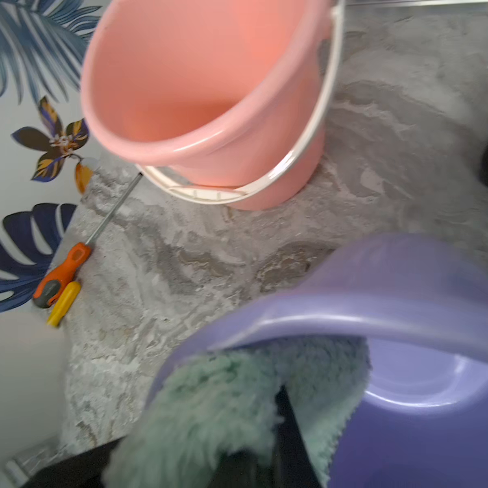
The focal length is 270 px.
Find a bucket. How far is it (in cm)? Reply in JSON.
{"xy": [165, 97], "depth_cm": 29.7}
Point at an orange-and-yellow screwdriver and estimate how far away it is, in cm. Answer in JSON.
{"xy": [59, 277], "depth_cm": 41.2}
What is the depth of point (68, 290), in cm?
40.8
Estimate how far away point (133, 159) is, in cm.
19.5
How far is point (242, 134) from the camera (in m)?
0.189
